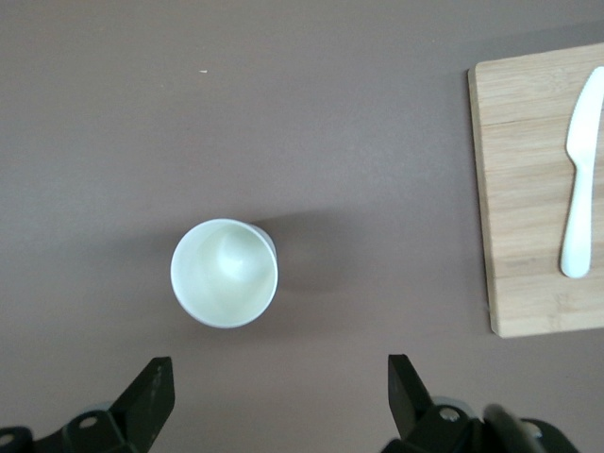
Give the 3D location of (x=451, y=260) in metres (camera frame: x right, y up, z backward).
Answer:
(0.133, -0.030, -0.329)

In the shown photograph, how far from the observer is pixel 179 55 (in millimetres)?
321

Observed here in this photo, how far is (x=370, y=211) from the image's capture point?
0.328m

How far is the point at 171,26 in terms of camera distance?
319 millimetres

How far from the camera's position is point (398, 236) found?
1.079 ft

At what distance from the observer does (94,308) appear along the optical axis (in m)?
0.344

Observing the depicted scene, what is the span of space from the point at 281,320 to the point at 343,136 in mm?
176

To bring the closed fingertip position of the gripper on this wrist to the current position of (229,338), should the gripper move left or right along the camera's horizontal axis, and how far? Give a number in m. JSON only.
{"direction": "left", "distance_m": 0.059}

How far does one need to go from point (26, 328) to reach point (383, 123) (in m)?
0.387

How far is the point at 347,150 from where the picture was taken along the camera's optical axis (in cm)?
32.4

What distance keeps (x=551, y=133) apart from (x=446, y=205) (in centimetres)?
10.1

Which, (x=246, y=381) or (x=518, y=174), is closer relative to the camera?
(x=518, y=174)

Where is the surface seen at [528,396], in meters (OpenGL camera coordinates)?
(0.209, -0.157, -0.337)

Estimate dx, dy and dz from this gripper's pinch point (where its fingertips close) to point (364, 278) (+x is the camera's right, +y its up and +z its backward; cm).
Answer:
(6.6, 1.3, -17.0)

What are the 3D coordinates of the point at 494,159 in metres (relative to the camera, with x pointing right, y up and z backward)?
(0.160, 0.057, -0.306)

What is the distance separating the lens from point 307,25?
315 mm

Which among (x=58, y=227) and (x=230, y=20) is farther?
(x=58, y=227)

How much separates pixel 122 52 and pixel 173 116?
72mm

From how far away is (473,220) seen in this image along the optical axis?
325mm

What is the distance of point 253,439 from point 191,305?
176mm

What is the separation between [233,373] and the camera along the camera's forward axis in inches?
13.58

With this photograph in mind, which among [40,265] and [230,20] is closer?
[230,20]

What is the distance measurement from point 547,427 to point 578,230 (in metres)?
0.275

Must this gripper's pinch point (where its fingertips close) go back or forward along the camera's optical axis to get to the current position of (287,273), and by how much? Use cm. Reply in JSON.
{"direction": "forward", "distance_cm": 17.2}

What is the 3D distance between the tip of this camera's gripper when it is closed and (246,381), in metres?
0.205
